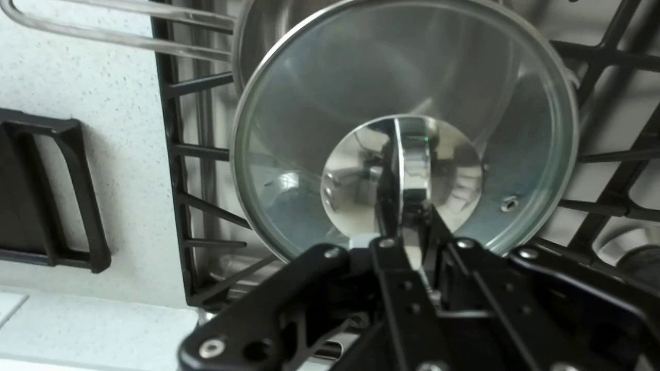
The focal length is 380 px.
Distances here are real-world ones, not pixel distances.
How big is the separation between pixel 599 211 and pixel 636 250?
132 mm

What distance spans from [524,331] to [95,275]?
2.091 ft

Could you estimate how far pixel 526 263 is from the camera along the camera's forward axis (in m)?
0.115

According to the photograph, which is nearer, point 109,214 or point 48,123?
point 48,123

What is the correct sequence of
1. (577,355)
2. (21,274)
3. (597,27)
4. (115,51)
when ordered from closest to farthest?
(577,355) < (597,27) < (115,51) < (21,274)

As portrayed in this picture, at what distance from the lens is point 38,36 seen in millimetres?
378

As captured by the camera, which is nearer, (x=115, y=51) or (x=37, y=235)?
(x=115, y=51)

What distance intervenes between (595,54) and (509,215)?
0.666 ft

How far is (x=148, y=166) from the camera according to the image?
0.456 metres

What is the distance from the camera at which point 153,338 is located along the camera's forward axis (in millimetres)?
564

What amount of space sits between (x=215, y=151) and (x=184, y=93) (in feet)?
0.214

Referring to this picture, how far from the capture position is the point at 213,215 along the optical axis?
47.2 centimetres

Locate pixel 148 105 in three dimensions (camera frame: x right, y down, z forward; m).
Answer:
(-0.201, -0.089, 0.411)

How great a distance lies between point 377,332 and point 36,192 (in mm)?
525

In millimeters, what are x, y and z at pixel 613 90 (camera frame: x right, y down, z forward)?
(278, -96, 376)

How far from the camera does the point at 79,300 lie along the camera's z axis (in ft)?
1.948

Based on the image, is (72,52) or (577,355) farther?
(72,52)

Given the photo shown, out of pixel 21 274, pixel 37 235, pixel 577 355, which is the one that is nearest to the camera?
pixel 577 355

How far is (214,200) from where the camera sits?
1.599 feet

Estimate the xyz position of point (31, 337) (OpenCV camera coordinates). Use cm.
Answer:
(-43.3, 21.6, 54.4)

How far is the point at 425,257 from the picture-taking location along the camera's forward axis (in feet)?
0.481

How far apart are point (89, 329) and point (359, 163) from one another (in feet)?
1.886

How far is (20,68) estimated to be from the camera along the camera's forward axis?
397 millimetres
